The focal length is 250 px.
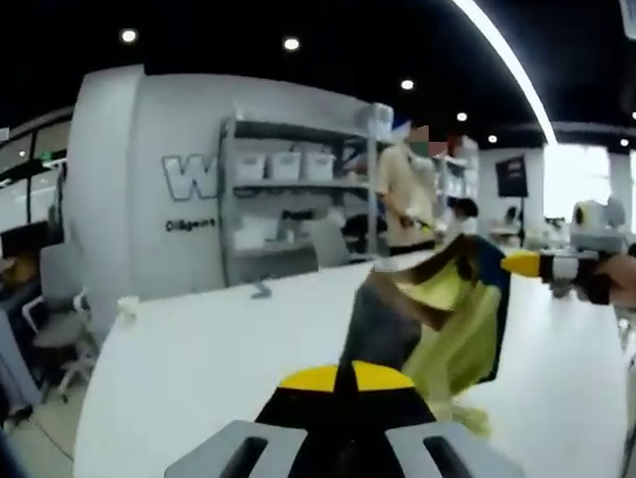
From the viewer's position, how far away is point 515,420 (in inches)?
8.32

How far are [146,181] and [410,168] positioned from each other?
236.0 cm

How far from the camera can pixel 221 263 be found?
249.7cm

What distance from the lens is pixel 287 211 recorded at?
284.4 cm

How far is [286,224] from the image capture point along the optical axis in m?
2.837

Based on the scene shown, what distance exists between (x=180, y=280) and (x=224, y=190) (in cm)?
102.1

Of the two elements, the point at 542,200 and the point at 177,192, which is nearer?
the point at 177,192

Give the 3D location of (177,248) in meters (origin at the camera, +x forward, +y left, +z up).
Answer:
(2.239, 1.429, -0.082)

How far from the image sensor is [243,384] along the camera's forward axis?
0.389 metres

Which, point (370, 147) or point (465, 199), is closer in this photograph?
point (465, 199)

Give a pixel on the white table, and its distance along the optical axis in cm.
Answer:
[197, 370], 41.8 cm

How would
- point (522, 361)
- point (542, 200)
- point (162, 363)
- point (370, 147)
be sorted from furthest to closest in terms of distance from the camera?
point (542, 200)
point (370, 147)
point (162, 363)
point (522, 361)

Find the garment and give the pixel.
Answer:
[453,323]

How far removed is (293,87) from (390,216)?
2.204 m

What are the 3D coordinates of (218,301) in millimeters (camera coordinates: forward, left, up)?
(792, 347, -210)

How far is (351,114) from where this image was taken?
3165 millimetres

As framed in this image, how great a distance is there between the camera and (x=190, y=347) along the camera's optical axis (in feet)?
1.644

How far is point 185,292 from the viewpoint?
2295mm

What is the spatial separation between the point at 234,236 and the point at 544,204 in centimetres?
534.4
